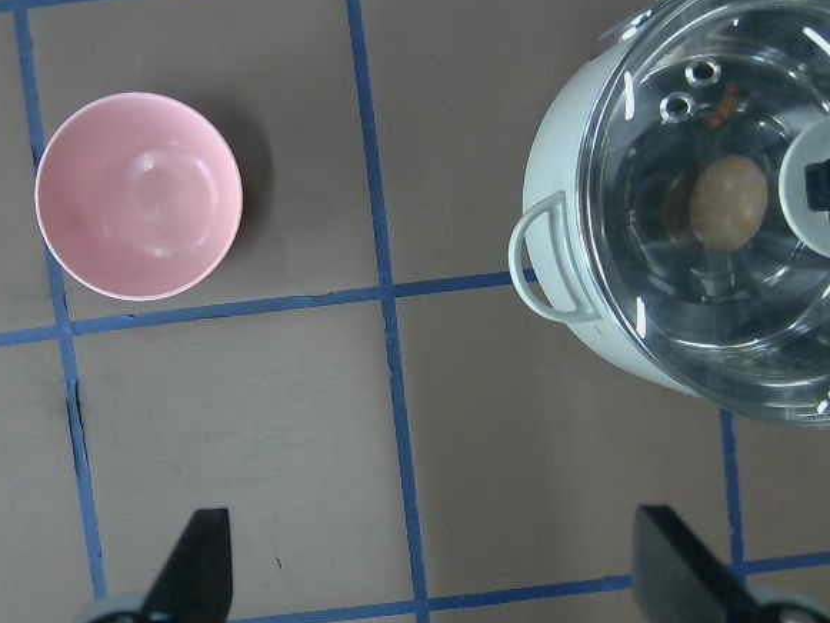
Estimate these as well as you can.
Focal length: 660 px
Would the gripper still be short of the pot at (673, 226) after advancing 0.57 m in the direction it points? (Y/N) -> N
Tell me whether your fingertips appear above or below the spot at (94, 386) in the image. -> The fingertips appear below the spot at (94, 386) in the image.
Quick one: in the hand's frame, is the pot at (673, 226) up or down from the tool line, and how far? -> It's 0.07 m up.
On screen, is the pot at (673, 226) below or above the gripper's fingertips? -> In the image, the pot at (673, 226) is above the gripper's fingertips.
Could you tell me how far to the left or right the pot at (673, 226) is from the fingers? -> Probably 0.17 m right.
